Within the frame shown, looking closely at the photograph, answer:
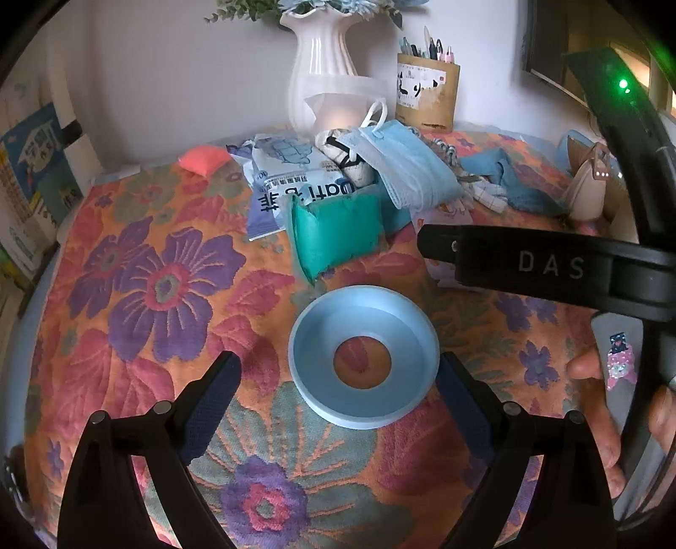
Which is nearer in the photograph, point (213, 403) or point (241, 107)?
point (213, 403)

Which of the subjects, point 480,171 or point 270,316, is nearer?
point 270,316

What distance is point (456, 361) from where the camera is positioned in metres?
0.098

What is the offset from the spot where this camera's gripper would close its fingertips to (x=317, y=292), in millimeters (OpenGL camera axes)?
(-9, 29, -19)

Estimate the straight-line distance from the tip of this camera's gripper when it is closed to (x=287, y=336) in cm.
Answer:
2.5

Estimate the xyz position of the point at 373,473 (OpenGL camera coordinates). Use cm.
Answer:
(1.7, -8.3, -8.9)

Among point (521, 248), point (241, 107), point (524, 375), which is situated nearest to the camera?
point (521, 248)

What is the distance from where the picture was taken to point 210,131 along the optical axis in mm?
317

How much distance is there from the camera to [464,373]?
88 mm

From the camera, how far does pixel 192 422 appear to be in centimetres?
6.5

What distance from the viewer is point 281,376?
0.119 m

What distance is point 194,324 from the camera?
0.136 metres

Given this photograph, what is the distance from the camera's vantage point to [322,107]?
0.670 feet

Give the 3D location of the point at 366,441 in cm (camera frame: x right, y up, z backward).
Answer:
(1.4, -7.1, -9.9)

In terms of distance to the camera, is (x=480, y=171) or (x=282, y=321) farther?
(x=480, y=171)

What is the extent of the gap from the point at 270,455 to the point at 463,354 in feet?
0.355

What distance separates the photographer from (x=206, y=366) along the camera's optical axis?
12.0 cm

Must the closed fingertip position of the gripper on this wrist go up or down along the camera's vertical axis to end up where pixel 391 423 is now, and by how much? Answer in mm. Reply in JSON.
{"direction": "down", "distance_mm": 30}

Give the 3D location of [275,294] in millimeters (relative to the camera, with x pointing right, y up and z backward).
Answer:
(-34, -7, -149)

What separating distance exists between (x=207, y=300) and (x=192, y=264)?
0.122 feet

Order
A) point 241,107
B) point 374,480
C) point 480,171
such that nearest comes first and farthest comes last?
point 374,480
point 480,171
point 241,107

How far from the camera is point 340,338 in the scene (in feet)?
0.420

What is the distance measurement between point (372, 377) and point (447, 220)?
0.105 metres

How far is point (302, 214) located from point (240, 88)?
30.9 centimetres

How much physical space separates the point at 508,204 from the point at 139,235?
35.4 centimetres

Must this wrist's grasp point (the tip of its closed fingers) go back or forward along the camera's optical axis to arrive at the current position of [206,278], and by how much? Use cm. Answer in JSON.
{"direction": "forward", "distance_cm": 2.6}

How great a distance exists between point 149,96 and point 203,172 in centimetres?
20.9
